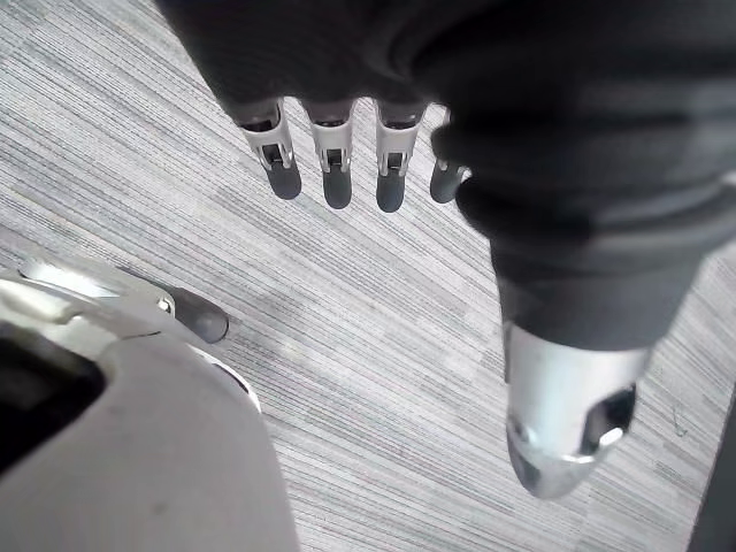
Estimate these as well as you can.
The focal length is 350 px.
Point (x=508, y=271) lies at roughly 7cm from the camera.
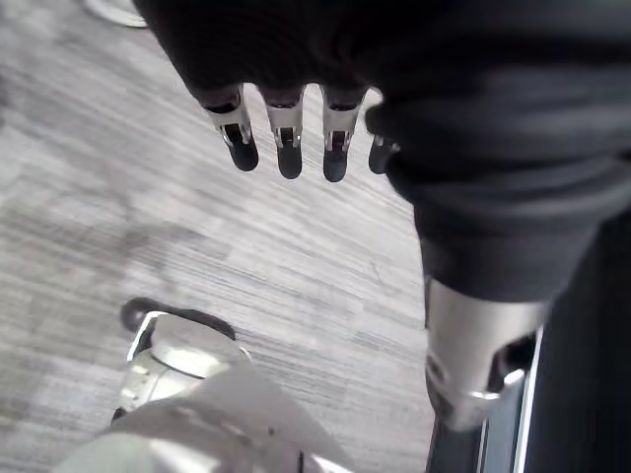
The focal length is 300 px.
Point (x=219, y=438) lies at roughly 17cm from the camera.
